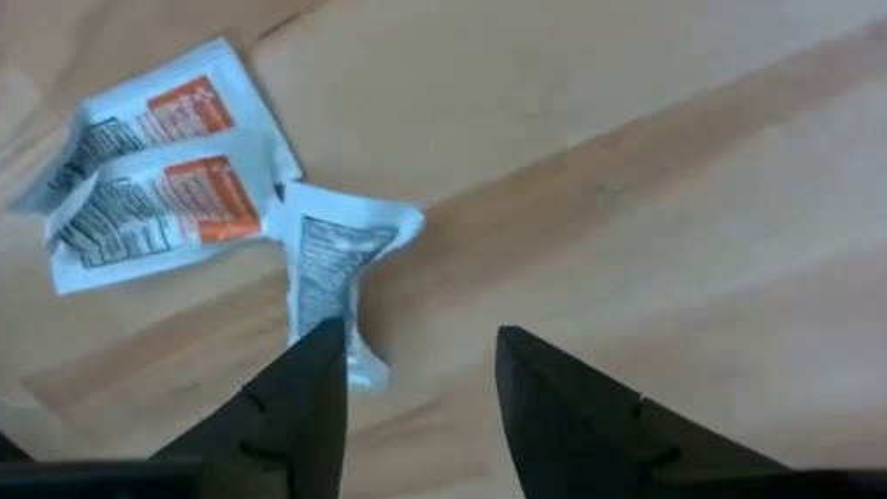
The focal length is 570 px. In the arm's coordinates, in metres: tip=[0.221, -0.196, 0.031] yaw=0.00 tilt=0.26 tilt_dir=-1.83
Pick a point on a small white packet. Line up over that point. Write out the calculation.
Small white packet: pixel (341, 227)
Going straight down, the gripper lands at: (427, 244)
Error right in the image ≈ -0.019 m
Error up in the image ≈ 0.009 m
Image right, in the arm's axes = (cos(yaw), sin(yaw)) = (cos(0.00), sin(0.00)) = (1.000, 0.000)
Image up, in the arm's axes = (-sin(yaw), cos(yaw)) = (0.000, 1.000)
Move = error right * image right + error up * image up = -0.019 * (1.000, 0.000) + 0.009 * (0.000, 1.000) = (-0.019, 0.009) m
New position = tip + move = (0.221, -0.196) + (-0.019, 0.009) = (0.202, -0.187) m
Length of the move = sqrt((-0.019)^2 + 0.009^2) = 0.021 m
Lined up to begin with (within 0.02 m)? 0.021 >= 0.02, so no
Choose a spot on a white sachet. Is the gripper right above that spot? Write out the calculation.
White sachet: pixel (178, 201)
Going straight down, the gripper lands at: (427, 244)
Error right in the image ≈ -0.059 m
Error up in the image ≈ 0.011 m
Image right, in the arm's axes = (cos(yaw), sin(yaw)) = (cos(0.00), sin(0.00)) = (1.000, 0.000)
Image up, in the arm's axes = (-sin(yaw), cos(yaw)) = (0.000, 1.000)
Move = error right * image right + error up * image up = -0.059 * (1.000, 0.000) + 0.011 * (0.000, 1.000) = (-0.059, 0.011) m
New position = tip + move = (0.221, -0.196) + (-0.059, 0.011) = (0.162, -0.185) m
Length of the move = sqrt((-0.059)^2 + 0.011^2) = 0.060 m
Lined up (within 0.02 m)? 0.060 >= 0.02, so no
